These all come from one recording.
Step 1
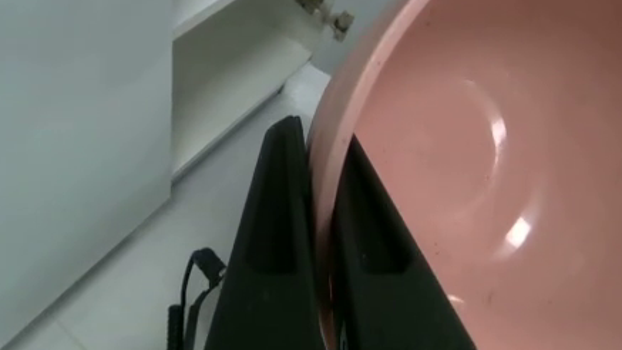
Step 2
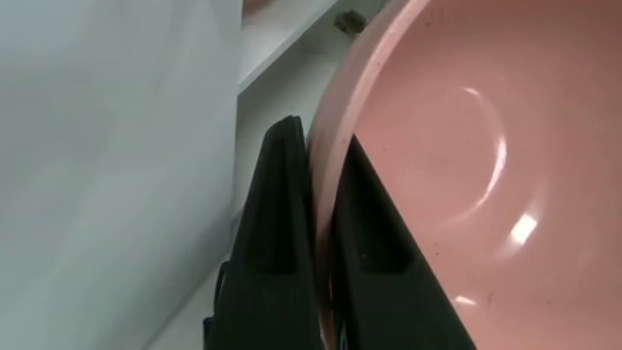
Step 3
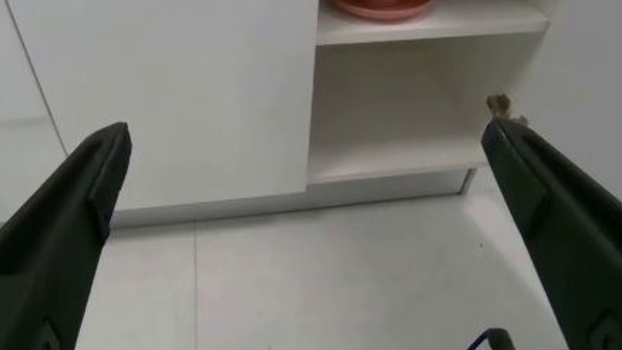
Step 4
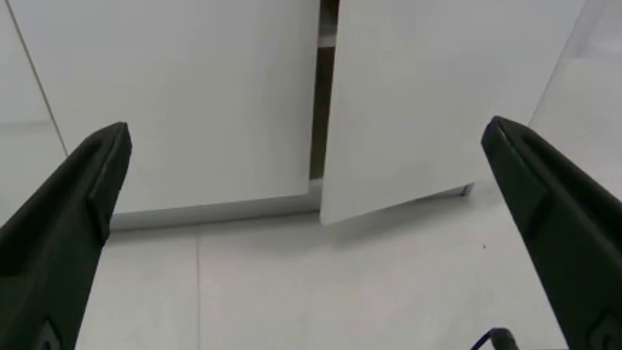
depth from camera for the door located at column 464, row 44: 68.1cm.
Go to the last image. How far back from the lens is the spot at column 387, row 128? 74.5cm.
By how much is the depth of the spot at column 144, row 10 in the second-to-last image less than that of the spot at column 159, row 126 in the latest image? 11.5cm.
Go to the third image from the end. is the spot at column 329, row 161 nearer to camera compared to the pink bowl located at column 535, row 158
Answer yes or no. Yes.
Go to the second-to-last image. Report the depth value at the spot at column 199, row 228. 88.8cm.
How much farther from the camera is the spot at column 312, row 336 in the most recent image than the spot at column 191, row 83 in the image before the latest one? 10.4cm.
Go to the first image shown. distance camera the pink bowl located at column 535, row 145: 17.5cm.
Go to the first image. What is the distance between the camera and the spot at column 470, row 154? 17.1cm.
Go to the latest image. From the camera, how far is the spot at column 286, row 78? 68.9cm.
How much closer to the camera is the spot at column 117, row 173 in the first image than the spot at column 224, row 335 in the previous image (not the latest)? 29.2cm.
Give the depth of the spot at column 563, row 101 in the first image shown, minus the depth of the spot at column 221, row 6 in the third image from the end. -10.5cm.
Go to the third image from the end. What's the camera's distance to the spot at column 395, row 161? 16.0cm.
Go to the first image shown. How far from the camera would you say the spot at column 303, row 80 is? 94.8cm.
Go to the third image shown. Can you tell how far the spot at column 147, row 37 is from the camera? 60.0cm.
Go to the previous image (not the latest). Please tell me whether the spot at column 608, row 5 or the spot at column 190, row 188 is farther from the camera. The spot at column 190, row 188.
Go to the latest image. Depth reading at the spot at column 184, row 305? 78.0cm.
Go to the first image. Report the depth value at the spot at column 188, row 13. 43.3cm.
